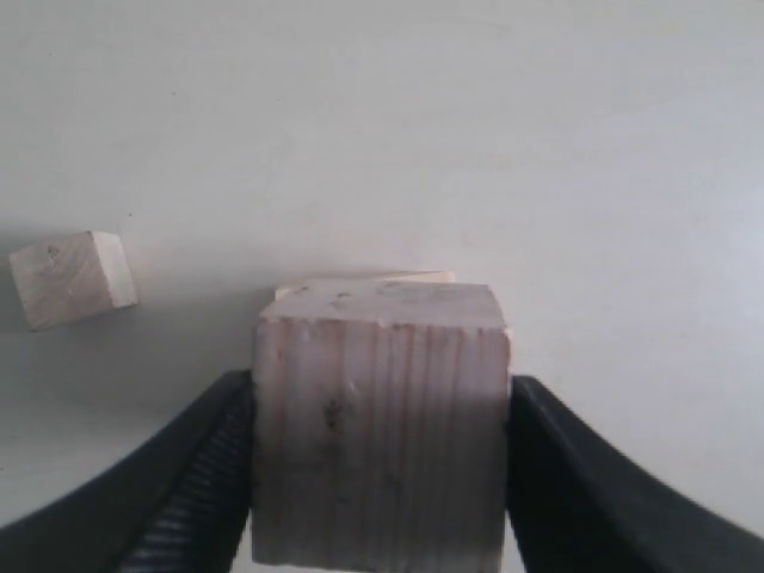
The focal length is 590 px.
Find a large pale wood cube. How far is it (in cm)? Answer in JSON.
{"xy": [383, 376], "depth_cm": 10.4}
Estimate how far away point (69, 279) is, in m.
0.27
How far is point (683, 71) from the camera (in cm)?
35.6
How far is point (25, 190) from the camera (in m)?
0.31
